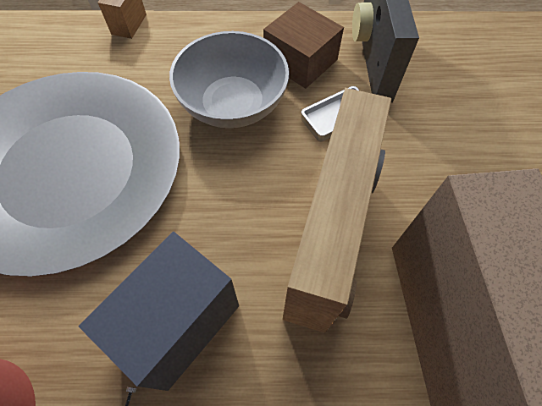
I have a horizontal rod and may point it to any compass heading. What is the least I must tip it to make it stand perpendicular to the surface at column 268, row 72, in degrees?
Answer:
38 deg
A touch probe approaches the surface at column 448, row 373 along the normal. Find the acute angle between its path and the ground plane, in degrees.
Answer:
0 deg
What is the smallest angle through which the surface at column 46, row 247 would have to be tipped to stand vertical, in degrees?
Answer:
75 deg
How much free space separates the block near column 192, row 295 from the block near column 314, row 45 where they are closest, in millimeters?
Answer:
231 mm
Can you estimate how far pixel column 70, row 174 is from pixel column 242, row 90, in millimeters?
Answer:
195 mm
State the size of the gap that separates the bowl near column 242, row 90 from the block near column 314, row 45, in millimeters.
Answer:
8 mm
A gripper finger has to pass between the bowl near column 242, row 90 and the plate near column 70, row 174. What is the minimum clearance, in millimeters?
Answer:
16 mm
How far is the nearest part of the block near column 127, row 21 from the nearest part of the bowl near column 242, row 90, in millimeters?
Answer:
99 mm
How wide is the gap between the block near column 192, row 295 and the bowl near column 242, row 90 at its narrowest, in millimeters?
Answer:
130 mm
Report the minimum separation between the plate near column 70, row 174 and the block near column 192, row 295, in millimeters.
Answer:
52 mm
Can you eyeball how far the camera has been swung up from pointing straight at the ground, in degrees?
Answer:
27 deg
